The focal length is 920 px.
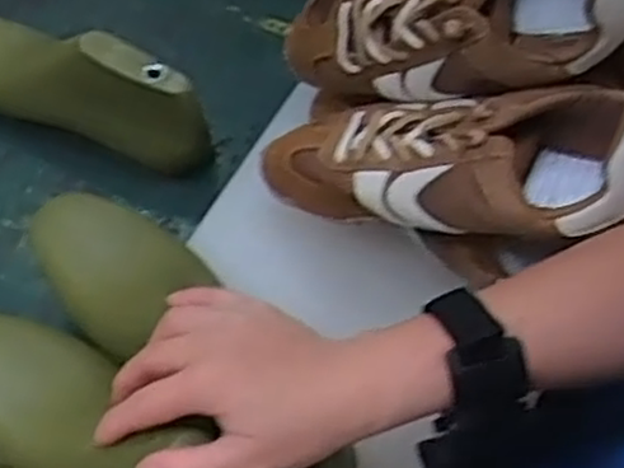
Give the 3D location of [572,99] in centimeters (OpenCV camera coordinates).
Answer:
(14.6, -7.5, 52.8)

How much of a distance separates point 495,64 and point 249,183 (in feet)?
0.587

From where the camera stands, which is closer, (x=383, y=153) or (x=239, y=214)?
(x=383, y=153)

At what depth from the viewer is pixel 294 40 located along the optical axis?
63.2cm

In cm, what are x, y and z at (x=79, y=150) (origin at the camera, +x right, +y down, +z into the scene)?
(-18.0, -6.5, 70.8)

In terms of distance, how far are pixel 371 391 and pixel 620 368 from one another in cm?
11.8

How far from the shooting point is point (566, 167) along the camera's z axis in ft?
1.834

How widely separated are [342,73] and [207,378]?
0.250m

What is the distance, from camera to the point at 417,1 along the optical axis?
541mm

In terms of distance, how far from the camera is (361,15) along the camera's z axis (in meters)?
0.577

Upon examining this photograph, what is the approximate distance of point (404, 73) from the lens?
56.6 centimetres

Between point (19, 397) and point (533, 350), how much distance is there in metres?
0.268

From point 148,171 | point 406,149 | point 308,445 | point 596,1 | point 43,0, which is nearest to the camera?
point 308,445

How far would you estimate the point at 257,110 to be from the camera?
78.1cm

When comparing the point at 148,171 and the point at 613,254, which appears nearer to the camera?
the point at 613,254

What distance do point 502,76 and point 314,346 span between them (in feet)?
0.644

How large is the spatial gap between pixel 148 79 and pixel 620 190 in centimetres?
33.2

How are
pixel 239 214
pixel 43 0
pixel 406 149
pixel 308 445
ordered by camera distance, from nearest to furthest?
pixel 308 445, pixel 406 149, pixel 239 214, pixel 43 0

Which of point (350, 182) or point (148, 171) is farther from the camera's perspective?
point (148, 171)

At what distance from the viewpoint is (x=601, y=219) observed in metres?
0.479

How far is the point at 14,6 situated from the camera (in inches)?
32.75

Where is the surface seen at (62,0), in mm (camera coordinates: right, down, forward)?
(-229, -214, 840)

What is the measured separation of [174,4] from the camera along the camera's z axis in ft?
2.645
